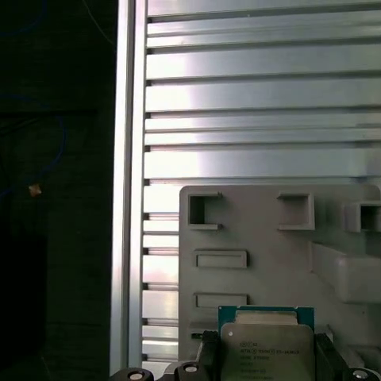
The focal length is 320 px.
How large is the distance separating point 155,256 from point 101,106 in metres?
1.022

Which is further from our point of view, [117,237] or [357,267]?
[117,237]

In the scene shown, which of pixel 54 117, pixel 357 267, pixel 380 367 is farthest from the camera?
pixel 54 117

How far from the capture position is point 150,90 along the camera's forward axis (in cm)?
38.1

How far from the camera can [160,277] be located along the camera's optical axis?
36.1cm

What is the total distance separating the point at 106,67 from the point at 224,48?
1.020 meters

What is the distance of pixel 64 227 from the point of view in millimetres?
1243

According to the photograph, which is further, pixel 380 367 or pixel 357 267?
pixel 380 367

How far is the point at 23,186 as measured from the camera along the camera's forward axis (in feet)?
4.190

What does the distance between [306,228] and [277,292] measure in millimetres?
82

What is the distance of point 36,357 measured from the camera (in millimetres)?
1229

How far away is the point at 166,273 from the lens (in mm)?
360

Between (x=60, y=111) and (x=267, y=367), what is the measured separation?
1.318 meters

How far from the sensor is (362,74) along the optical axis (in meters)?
0.334

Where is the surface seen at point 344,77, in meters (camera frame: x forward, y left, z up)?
(0.338, -0.172, 0.126)

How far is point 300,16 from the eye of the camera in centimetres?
35.1

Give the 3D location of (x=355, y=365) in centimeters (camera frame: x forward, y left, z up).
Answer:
(28.1, -15.6, -16.6)
